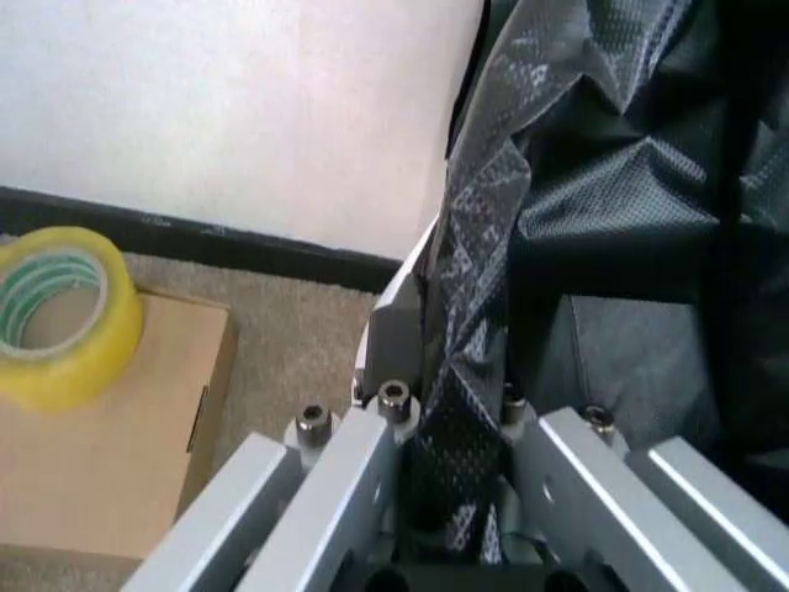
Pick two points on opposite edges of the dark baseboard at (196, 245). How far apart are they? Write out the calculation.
True size ~ 4.3 cm
Edges: (194, 261), (200, 223)
Apparent size = sqrt((200 - 194)**2 + (261 - 223)**2) = 38 px
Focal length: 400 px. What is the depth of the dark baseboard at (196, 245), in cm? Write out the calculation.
Depth = focal length * true size / apparent size = 400 * 4.3 / 38 = 45.3 cm
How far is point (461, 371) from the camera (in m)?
0.08
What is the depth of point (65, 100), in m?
0.37
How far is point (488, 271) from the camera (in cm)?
8.8
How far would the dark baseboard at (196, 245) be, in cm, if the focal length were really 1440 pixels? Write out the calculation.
Depth = focal length * true size / apparent size = 1440 * 4.3 / 38 = 162.9 cm
